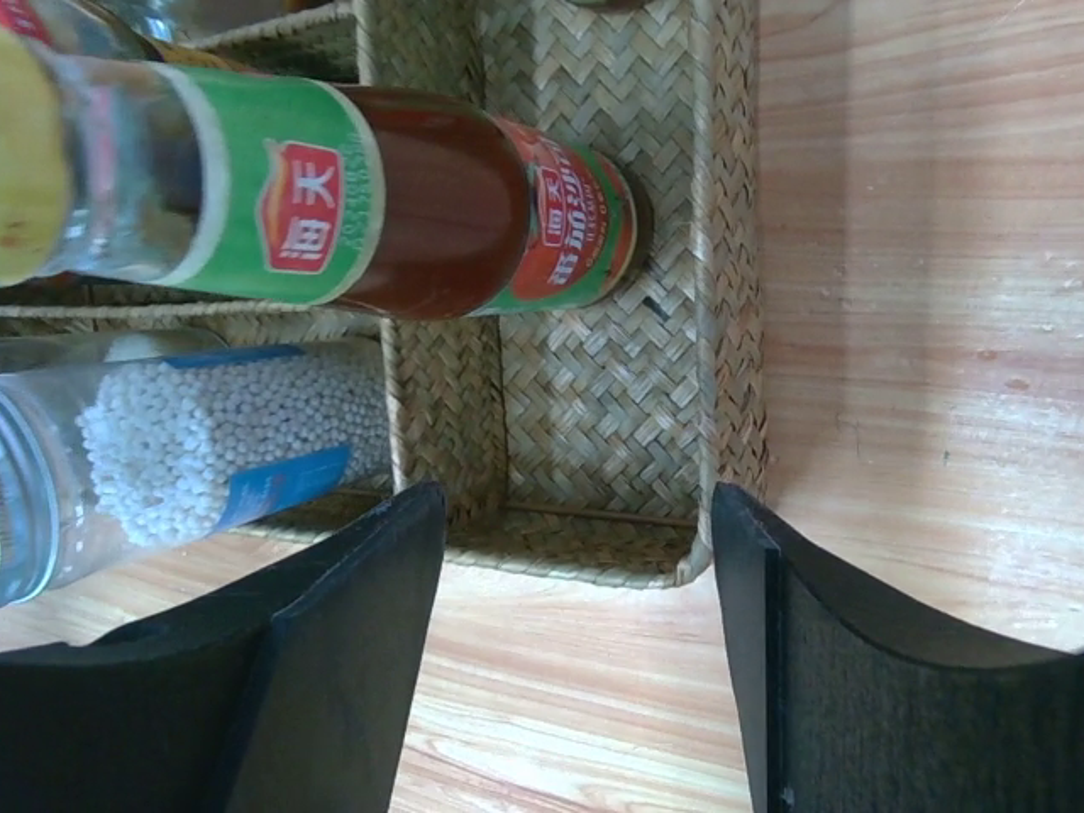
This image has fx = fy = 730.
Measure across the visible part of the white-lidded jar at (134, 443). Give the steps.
True size ≈ 5.4 cm
Edges: (123, 362), (150, 550)
Size in pixels = √((150 - 123)² + (550 - 362)²) = 190 px
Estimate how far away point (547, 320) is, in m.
0.266
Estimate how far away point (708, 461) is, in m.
0.183
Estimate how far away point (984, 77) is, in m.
0.198
